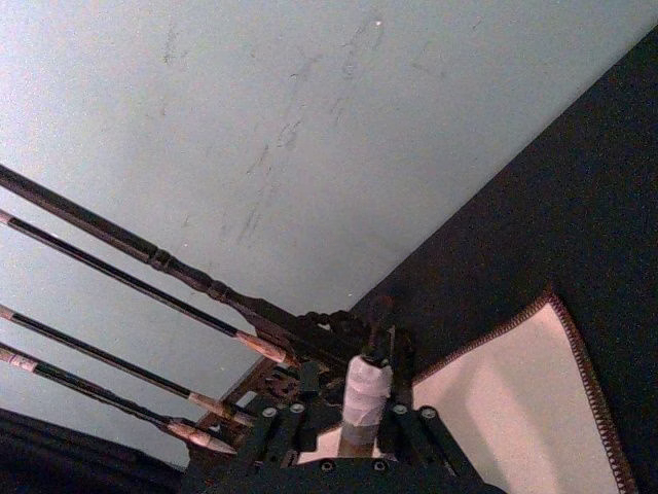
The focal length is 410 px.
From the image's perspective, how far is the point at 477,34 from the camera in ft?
0.939

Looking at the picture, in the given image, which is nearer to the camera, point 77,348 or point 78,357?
point 77,348

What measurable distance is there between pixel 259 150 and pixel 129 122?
0.126 meters

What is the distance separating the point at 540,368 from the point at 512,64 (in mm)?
217

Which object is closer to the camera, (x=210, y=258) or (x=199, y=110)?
(x=199, y=110)

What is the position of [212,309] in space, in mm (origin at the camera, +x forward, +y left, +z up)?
(552, 156, -84)

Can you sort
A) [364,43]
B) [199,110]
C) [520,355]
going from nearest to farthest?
[520,355] < [364,43] < [199,110]

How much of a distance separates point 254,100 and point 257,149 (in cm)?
4.7

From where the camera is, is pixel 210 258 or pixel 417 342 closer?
pixel 417 342

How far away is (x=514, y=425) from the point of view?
0.209 m

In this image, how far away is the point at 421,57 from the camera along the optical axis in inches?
11.90

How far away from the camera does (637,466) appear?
0.155 m

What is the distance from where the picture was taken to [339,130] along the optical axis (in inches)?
13.83

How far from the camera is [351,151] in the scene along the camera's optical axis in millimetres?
363

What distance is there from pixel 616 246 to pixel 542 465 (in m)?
0.116

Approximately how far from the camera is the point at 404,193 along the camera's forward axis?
0.384 meters

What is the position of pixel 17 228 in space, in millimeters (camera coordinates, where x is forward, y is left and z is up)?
(242, 186, 11)

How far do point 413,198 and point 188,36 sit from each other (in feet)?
0.774

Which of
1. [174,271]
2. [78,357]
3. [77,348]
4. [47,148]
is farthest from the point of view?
[78,357]

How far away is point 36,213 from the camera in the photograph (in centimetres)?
48.1

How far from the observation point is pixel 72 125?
38.9cm

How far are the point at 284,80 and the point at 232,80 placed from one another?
44mm

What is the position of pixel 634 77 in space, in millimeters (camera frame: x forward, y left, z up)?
(254, -195, 108)
